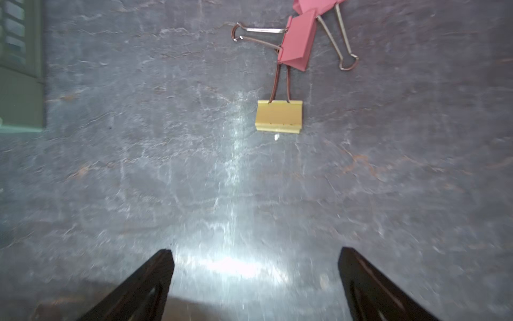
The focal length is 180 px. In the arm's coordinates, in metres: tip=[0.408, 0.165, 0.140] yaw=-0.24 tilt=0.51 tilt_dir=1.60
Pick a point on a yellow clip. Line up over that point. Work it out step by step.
Yellow clip: pixel (279, 115)
Spot straight below the gripper: (269, 205)
Gap right in the picture ≈ 0.011 m
Gap up in the picture ≈ 0.096 m
Picture right, in the arm's axes = (cos(yaw), sin(yaw)) = (cos(-0.24), sin(-0.24)) = (0.971, -0.238)
Picture up, in the arm's axes = (-sin(yaw), cos(yaw)) = (0.238, 0.971)
Move = gap right * picture right + gap up * picture up = 0.011 * (0.971, -0.238) + 0.096 * (0.238, 0.971) = (0.034, 0.091) m
New position = tip + move = (0.408, 0.165) + (0.034, 0.091) = (0.442, 0.256) m
Length of the move = sqrt(0.034^2 + 0.091^2) = 0.097 m
Already lined up (within 0.02 m)? 0.097 >= 0.02, so no
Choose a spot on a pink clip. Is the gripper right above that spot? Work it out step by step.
Pink clip: pixel (298, 41)
Spot straight below the gripper: (269, 205)
Gap right in the picture ≈ 0.032 m
Gap up in the picture ≈ 0.171 m
Picture right, in the arm's axes = (cos(yaw), sin(yaw)) = (cos(-0.24), sin(-0.24)) = (0.971, -0.238)
Picture up, in the arm's axes = (-sin(yaw), cos(yaw)) = (0.238, 0.971)
Move = gap right * picture right + gap up * picture up = 0.032 * (0.971, -0.238) + 0.171 * (0.238, 0.971) = (0.072, 0.158) m
New position = tip + move = (0.408, 0.165) + (0.072, 0.158) = (0.480, 0.323) m
Length of the move = sqrt(0.072^2 + 0.158^2) = 0.174 m
Lined up (within 0.02 m)? 0.174 >= 0.02, so no
